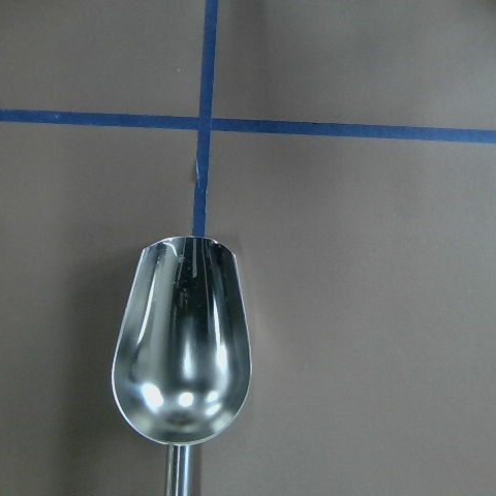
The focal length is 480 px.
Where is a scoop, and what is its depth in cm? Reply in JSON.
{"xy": [181, 374], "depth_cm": 34.4}
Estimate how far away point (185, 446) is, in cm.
33.5
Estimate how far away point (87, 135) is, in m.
0.383
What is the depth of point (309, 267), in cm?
37.7
